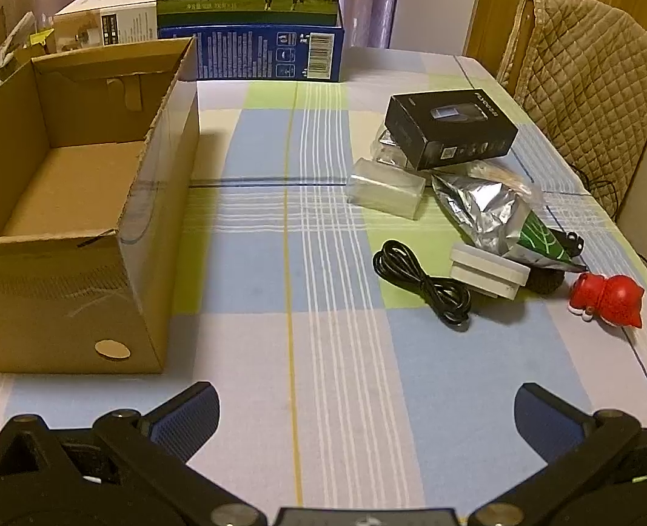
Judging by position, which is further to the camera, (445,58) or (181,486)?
(445,58)

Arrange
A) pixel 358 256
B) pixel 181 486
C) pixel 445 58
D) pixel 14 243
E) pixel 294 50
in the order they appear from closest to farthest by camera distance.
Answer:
pixel 181 486 < pixel 14 243 < pixel 358 256 < pixel 294 50 < pixel 445 58

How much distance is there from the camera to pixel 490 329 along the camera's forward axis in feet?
1.154

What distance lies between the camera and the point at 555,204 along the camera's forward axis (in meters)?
0.478

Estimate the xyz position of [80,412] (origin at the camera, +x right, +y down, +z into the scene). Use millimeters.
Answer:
(-177, 104, 277)

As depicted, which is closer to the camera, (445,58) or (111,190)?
(111,190)

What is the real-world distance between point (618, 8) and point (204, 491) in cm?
120.2

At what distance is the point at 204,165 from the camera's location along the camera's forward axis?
484mm

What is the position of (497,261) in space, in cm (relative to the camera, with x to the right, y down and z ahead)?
(13.7, -0.2, 33.6)

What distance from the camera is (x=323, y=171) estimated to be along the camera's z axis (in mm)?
491

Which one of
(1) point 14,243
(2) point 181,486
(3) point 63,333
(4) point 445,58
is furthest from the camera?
(4) point 445,58

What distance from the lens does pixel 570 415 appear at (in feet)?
0.294

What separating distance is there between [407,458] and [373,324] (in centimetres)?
11.4

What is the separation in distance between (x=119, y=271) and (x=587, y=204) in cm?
51.8

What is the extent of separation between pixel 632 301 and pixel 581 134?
2.550 ft

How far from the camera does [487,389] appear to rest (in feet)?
1.028

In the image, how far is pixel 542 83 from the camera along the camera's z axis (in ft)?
2.796

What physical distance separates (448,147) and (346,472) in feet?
1.080

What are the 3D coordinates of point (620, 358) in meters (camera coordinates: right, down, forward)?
(0.262, 0.085, 0.330)

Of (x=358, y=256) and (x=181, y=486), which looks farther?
(x=358, y=256)

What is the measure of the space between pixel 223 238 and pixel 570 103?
0.869 m

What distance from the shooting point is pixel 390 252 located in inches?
14.95

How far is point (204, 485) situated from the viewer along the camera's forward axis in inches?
2.65
